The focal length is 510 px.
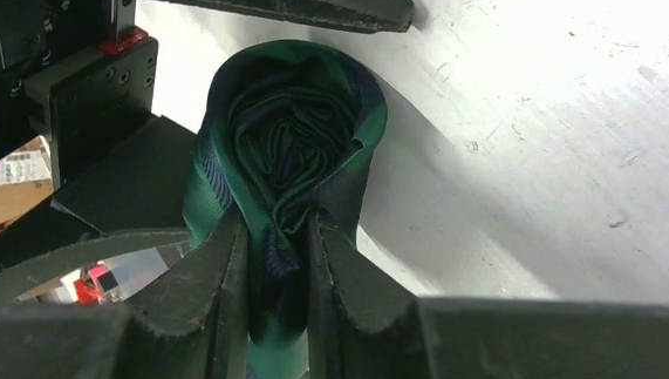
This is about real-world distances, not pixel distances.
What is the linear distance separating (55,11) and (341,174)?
96 mm

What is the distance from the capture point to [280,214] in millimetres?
135

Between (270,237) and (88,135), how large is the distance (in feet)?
0.27

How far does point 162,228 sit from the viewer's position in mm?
160

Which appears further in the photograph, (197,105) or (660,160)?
(197,105)

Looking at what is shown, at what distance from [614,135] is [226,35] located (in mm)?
160

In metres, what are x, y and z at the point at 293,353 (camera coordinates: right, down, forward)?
(-0.011, 0.044, 0.141)

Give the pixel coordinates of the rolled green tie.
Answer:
(288,127)

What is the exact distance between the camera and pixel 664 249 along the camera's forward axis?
113mm

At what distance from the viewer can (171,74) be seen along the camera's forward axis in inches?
11.13

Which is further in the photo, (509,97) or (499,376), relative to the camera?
(509,97)

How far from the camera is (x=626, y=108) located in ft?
0.35

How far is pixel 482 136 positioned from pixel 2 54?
0.410ft

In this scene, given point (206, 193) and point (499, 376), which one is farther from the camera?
point (206, 193)

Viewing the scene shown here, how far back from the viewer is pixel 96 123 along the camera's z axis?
0.552 ft

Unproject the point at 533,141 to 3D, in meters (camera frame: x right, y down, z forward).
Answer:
(0.047, -0.012, 0.126)

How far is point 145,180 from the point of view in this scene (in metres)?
0.17

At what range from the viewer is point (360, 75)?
15.5 centimetres
